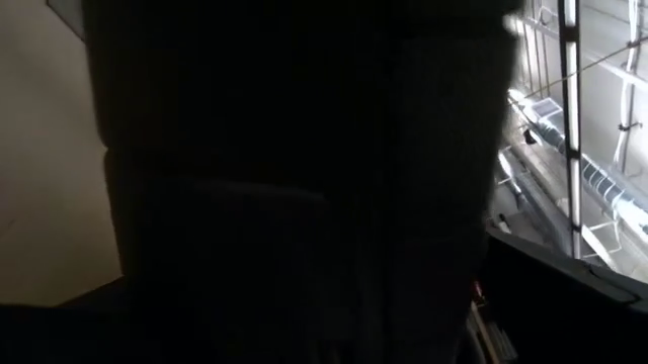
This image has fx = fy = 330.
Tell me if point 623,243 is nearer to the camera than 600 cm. yes
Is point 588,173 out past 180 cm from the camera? yes
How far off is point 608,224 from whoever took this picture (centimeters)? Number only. 355
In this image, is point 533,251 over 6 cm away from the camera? yes
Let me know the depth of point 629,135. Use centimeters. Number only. 309
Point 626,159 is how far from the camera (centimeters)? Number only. 321
